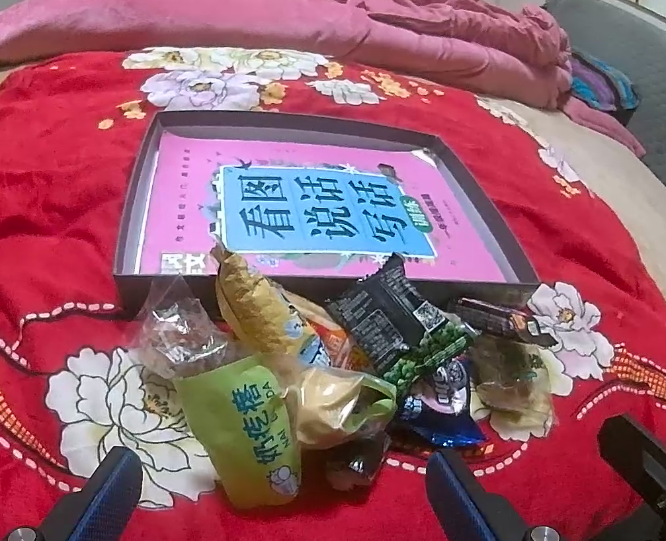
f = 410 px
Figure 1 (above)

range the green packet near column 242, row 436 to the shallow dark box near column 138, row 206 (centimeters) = 20.3
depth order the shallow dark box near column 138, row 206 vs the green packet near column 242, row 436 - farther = shallow dark box
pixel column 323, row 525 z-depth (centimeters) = 16.9
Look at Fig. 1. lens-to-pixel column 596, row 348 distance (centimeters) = 29.5
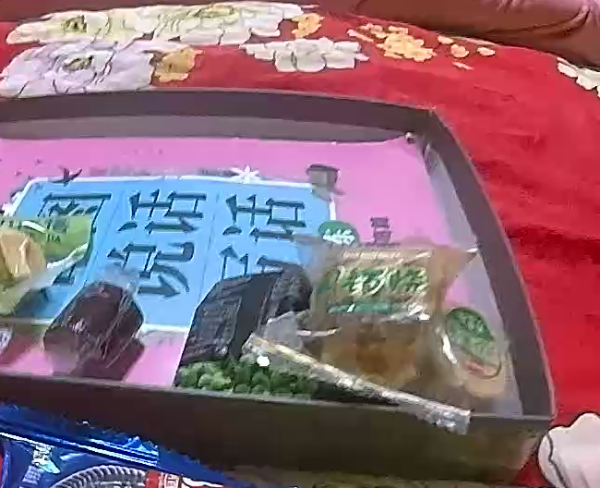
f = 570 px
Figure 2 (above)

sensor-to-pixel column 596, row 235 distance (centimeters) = 28.8
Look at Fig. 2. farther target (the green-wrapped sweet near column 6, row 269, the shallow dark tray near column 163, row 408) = green-wrapped sweet
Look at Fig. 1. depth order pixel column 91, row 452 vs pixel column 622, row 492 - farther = pixel column 622, row 492
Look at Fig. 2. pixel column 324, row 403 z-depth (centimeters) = 15.7
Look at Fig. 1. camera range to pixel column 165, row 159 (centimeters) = 33.7
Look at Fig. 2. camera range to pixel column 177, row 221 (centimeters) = 27.2
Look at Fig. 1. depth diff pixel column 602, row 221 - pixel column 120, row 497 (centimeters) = 38.4
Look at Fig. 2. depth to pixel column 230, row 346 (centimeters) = 18.4
